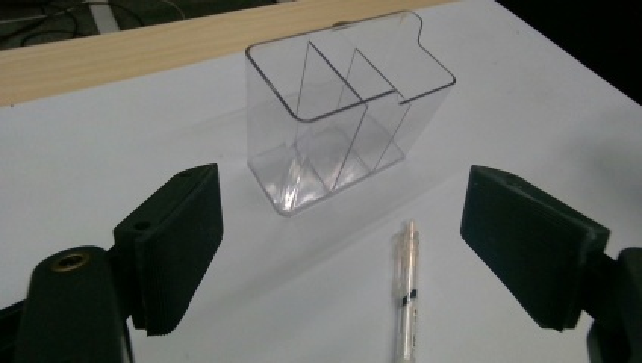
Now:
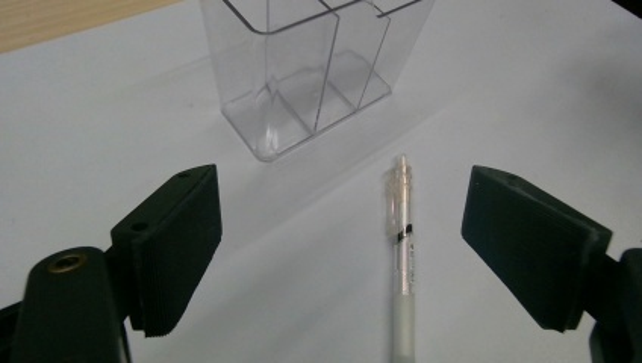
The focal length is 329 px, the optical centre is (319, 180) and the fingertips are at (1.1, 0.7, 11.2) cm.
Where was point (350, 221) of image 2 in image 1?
[359, 280]
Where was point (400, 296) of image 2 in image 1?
[402, 360]
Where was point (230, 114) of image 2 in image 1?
[256, 167]
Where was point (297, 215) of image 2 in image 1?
[310, 270]
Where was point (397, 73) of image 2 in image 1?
[412, 142]
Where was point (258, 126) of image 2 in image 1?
[280, 181]
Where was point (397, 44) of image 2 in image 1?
[415, 121]
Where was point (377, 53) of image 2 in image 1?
[397, 128]
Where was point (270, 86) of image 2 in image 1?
[297, 146]
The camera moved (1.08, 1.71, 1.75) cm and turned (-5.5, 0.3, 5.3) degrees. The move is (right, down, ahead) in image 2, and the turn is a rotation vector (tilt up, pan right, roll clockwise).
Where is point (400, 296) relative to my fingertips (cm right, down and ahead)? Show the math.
Same point in image 1: (402, 360)
Lens distortion: small
Corrected for the turn = (402, 360) rotated by (5.5, -0.3, -5.3) degrees = (411, 313)
Shift in y = 313 - 296 = 17 px
Pixels from centre = 313 - 180 = 133 px
Depth = (focal length × move down - pixels from centre × move ahead) / shift = (329 × 1.71 - 133 × 1.75) / 17 = (562.59 - 232.75) / 17 = 329.84 / 17 = 19.4 cm
Right of the camera = (x - centre x) × depth / focal length = (400 - 319) × 19.4 / 329 = 4.8 cm
Down from the camera = (y - centre y) × depth / focal length = (296 - 180) × 19.4 / 329 = 6.8 cm
Offset = (right, down, depth) - fingertips = (4.8, 6.8, 19.4) - (1.1, 0.7, 11.2) = (3.7, 6.1, 8.2) cm
Between the fingers? no
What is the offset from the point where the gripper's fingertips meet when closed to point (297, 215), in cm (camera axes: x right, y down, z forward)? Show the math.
Same point in image 1: (310, 270)
Lens distortion: small
Corrected for the turn = (310, 270) rotated by (5.5, -0.3, -5.3) degrees = (315, 237)
Shift in y = 237 - 215 = 22 px
Pixels from centre = 237 - 180 = 57 px
Depth = (focal length × move down - pixels from centre × move ahead) / shift = (329 × 1.71 - 57 × 1.75) / 22 = (562.59 - 99.75) / 22 = 462.84 / 22 = 21.0 cm
Right of the camera = (x - centre x) × depth / focal length = (297 - 319) × 21.0 / 329 = -1.4 cm
Down from the camera = (y - centre y) × depth / focal length = (215 - 180) × 21.0 / 329 = 2.2 cm
Offset = (right, down, depth) - fingertips = (-1.4, 2.2, 21.0) - (1.1, 0.7, 11.2) = (-2.5, 1.5, 9.8) cm
Between the fingers? no
